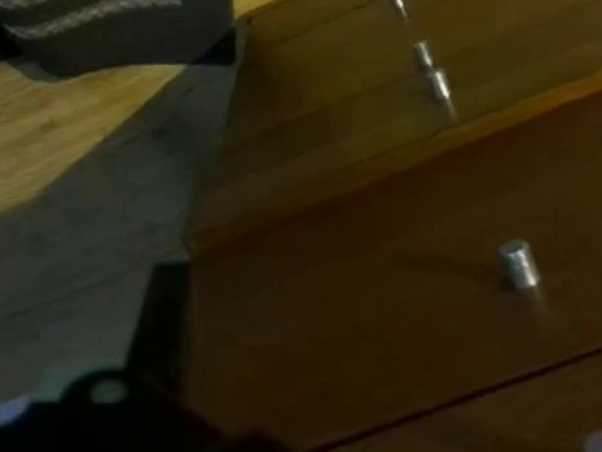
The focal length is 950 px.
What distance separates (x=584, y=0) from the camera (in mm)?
648

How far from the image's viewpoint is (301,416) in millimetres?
369

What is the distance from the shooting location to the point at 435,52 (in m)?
0.697

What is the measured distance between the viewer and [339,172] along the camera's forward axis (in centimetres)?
55.8

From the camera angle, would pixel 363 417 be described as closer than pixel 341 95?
Yes

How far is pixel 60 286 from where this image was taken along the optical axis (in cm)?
143.5

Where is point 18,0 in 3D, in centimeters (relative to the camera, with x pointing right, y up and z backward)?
(-32.4, 25.9, -107.2)

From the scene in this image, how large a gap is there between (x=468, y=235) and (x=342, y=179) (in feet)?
0.418

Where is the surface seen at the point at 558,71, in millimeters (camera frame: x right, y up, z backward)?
(149, 90, -552)

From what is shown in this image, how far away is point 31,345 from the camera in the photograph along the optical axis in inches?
58.45

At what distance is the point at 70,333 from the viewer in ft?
4.840

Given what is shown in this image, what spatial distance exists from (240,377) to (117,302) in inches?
41.81

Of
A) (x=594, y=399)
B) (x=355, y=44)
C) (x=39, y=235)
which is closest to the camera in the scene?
(x=594, y=399)

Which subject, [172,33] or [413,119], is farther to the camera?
[172,33]

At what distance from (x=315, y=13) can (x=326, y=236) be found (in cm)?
57.4

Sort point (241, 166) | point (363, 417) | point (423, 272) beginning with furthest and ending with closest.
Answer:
point (241, 166) → point (423, 272) → point (363, 417)

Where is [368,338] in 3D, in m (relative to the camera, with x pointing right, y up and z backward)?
(0.028, -0.047, -0.401)

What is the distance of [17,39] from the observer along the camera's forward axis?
1.131 metres

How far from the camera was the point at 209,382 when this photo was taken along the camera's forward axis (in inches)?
16.78

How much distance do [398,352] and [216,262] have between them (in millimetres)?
190

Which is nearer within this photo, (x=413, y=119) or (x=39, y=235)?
(x=413, y=119)

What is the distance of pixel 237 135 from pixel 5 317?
86.1 centimetres

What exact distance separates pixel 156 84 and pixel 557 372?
1.026 metres
